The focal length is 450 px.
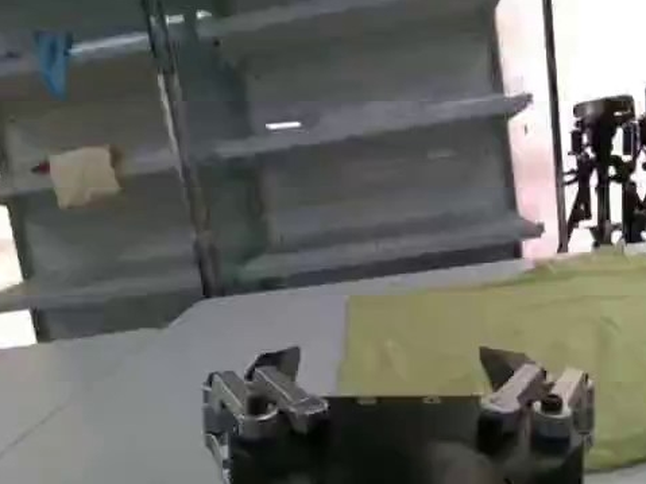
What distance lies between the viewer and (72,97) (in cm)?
164.1

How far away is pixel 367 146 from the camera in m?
1.58

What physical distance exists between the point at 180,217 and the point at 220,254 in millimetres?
514

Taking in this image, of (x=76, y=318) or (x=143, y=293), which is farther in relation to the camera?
(x=76, y=318)

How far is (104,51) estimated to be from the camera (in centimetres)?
132.1

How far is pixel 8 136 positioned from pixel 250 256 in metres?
1.08

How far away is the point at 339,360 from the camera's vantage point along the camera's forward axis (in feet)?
1.59

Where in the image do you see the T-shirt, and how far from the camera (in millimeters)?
(579, 337), 425 millimeters

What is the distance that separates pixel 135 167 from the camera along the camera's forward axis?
4.453ft

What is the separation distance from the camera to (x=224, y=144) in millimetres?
1316

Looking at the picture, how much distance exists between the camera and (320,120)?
1.62m

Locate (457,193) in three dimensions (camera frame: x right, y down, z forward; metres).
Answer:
(0.486, -0.174, 1.566)

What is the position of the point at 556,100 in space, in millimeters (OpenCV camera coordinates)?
(578, -351, 1054)

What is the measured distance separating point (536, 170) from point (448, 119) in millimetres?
588

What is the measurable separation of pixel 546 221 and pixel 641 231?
1.181 feet

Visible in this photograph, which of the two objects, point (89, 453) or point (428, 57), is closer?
point (89, 453)

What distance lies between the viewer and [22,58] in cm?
137.7
